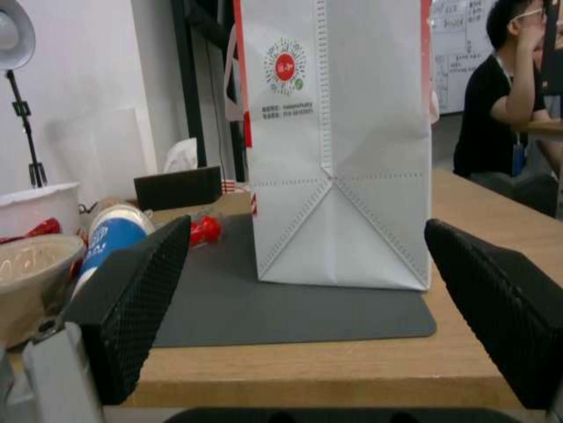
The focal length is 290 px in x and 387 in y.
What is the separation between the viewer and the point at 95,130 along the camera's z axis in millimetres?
882

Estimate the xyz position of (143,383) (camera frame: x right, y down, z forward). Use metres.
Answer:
(-0.117, 0.107, 0.238)

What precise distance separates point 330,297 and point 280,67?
19.1cm

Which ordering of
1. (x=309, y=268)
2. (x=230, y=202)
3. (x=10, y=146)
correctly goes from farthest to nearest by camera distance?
1. (x=10, y=146)
2. (x=230, y=202)
3. (x=309, y=268)

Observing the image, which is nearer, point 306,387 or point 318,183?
point 306,387

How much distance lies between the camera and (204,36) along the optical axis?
42.64 inches

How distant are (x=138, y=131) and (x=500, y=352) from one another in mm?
947

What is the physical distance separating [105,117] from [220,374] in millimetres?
841

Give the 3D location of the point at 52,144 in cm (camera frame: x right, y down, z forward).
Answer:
(-76.9, -17.2, 94.2)

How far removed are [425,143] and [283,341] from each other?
0.189m

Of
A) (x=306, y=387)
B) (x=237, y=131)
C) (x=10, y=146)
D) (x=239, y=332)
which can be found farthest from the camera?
(x=237, y=131)

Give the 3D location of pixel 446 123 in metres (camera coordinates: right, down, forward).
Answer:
(1.593, -0.656, 2.762)

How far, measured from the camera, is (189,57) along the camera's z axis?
3.193 ft

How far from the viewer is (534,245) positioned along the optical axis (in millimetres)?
325

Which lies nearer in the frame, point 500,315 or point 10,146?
point 500,315

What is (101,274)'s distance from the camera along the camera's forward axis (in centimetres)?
8.1

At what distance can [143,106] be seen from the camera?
0.883m

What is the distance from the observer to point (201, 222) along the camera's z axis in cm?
52.4

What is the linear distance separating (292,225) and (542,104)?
59.28 inches

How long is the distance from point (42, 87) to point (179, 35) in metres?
0.451

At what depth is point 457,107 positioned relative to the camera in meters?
2.510

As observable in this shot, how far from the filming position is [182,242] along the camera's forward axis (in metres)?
0.109

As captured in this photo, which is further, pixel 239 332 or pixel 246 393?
pixel 239 332
